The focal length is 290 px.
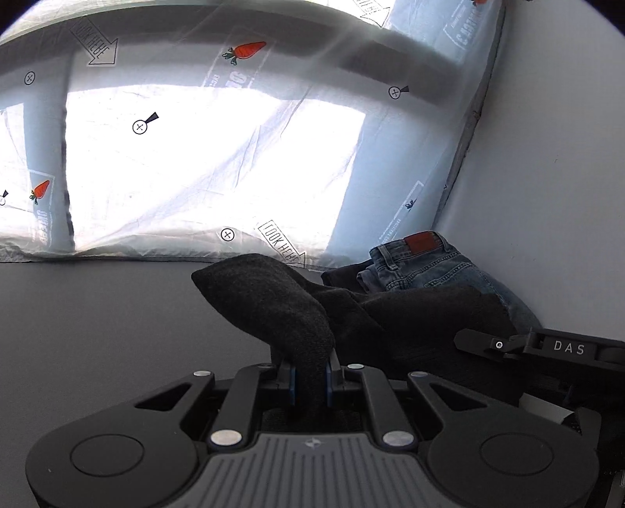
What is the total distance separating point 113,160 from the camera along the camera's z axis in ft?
1.350

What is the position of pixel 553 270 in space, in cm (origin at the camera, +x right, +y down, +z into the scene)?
(46.4, -2.3, 41.5)

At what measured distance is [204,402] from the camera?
0.080 meters

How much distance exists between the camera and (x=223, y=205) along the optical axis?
1.873 ft

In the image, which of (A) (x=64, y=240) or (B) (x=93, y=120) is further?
(A) (x=64, y=240)

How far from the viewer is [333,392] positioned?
0.313ft

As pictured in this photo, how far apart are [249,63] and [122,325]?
0.489m

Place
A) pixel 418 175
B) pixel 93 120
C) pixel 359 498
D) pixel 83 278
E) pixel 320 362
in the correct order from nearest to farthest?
pixel 359 498, pixel 320 362, pixel 93 120, pixel 83 278, pixel 418 175

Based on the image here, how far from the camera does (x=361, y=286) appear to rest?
1.810ft

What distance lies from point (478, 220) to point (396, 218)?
20.3 cm

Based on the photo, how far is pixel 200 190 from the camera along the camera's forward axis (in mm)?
525

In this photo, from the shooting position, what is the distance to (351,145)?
550 millimetres

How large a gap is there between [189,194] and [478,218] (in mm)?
636

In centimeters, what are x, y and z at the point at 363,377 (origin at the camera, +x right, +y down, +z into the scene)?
(1.7, 3.2, 9.4)

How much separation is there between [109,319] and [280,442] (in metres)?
0.476

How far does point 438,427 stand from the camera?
0.064 m

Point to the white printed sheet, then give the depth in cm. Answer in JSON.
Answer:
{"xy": [163, 164], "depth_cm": 45.8}

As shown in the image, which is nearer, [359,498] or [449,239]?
[359,498]
